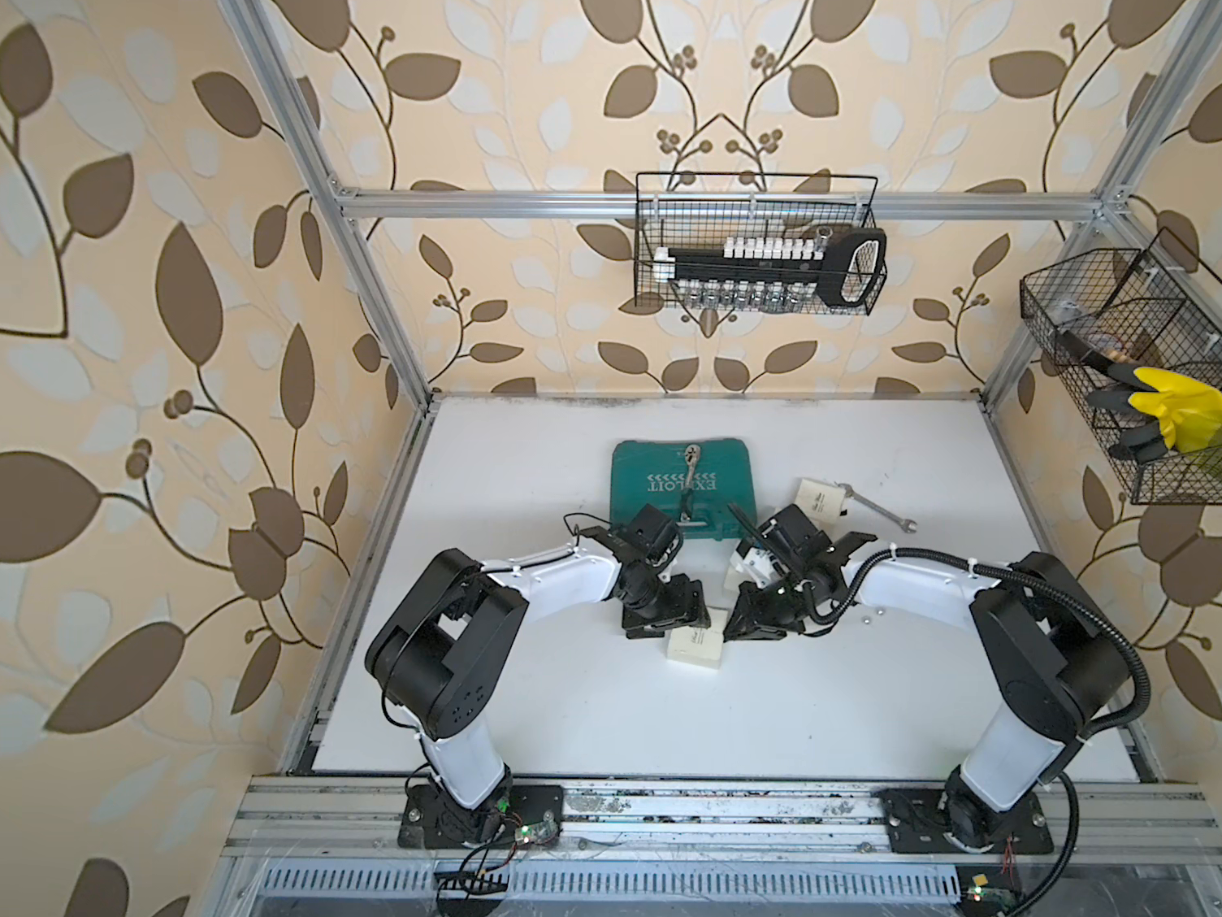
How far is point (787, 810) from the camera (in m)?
0.76
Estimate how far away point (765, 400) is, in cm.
123.1
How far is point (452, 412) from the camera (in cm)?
122.3
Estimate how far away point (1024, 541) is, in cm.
102.6
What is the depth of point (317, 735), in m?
0.83
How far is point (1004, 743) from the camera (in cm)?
56.9
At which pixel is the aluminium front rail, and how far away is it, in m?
(273, 822), 0.759 m
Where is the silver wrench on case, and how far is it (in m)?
(691, 454), 1.047 m
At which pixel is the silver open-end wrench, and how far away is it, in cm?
(908, 524), 102.9 cm
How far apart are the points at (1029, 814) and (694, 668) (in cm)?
45.4
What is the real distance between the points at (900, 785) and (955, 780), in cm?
13.5
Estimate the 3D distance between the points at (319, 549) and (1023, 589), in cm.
94.7
